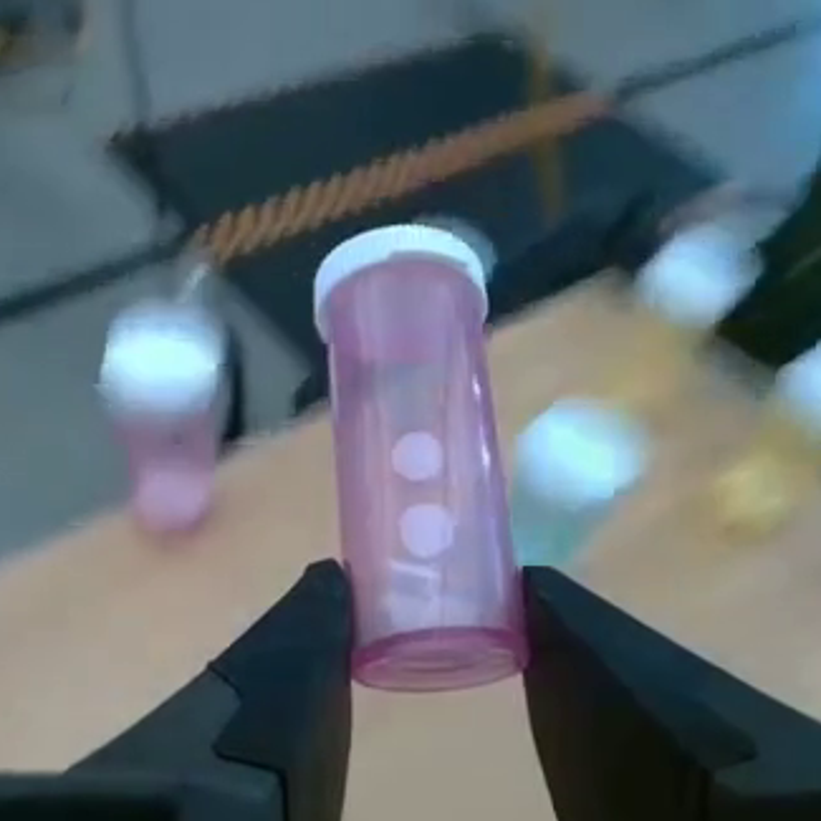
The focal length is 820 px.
> Find the distance between the pink bottle at pixel (397, 289) and the camera. Round it.
5 in
